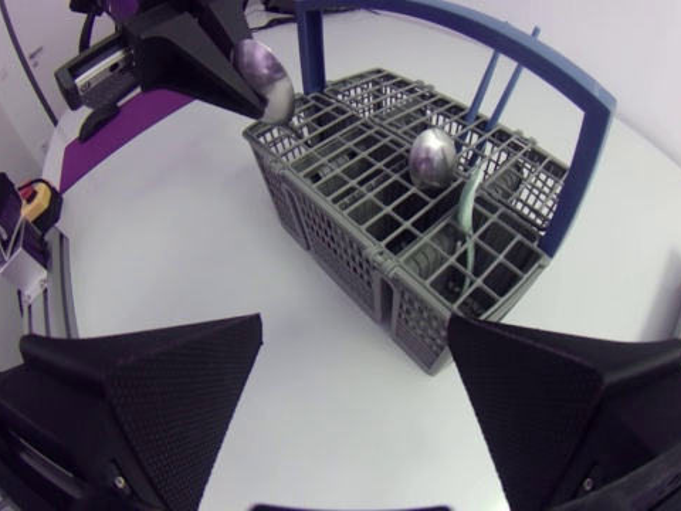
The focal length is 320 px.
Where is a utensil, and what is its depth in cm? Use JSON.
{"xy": [433, 154], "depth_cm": 16.4}
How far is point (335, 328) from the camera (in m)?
0.260
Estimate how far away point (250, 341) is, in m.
0.094
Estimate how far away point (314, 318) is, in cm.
26.6
